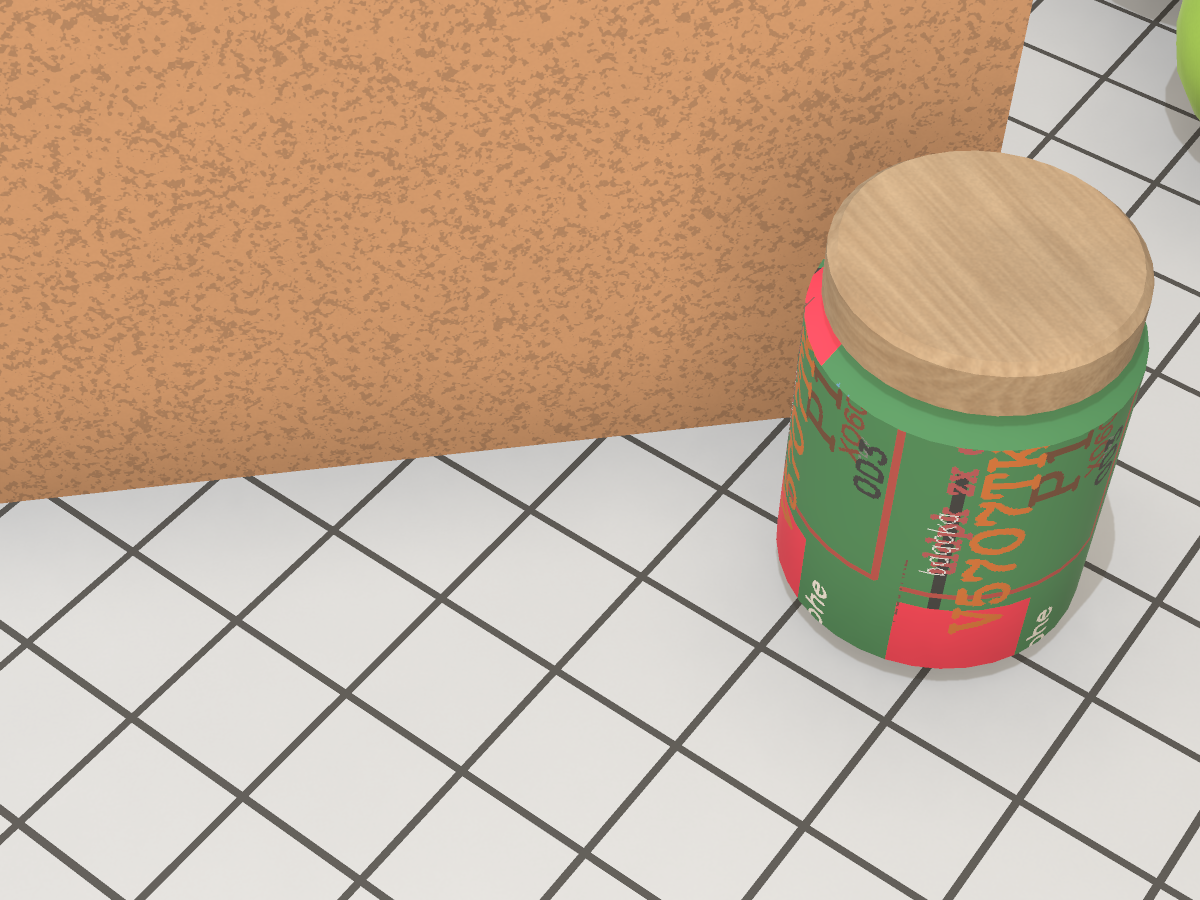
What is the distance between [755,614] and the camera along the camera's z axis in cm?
46.6

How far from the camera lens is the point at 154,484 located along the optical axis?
488 millimetres

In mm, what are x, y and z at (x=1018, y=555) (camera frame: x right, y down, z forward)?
(87, 22, 421)

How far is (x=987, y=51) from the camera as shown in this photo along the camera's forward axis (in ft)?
1.40

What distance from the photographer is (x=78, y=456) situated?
47.7cm

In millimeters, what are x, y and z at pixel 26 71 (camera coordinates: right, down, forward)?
(-111, -74, 393)

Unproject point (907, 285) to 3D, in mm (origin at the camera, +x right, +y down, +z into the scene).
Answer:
(60, -32, 395)

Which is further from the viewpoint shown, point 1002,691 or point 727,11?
point 1002,691

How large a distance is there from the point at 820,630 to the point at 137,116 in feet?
0.62

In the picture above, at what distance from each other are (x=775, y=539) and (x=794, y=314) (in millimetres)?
54

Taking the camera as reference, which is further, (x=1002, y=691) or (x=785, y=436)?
(x=785, y=436)

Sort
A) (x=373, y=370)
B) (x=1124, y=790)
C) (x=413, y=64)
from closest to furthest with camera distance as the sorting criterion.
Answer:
(x=413, y=64) → (x=1124, y=790) → (x=373, y=370)

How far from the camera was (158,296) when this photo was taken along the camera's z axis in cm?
44.3

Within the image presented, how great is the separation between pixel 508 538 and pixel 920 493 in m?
0.11

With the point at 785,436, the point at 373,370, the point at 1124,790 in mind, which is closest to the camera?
the point at 1124,790

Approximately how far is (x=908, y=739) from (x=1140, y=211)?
191mm

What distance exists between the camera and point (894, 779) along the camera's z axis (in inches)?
17.22

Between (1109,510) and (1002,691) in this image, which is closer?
(1002,691)

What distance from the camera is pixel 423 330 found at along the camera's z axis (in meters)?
0.46

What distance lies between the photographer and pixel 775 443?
1.643 feet

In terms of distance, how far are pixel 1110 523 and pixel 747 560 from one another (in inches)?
3.49

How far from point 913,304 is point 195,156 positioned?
0.489 feet

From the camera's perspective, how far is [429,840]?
0.43 m
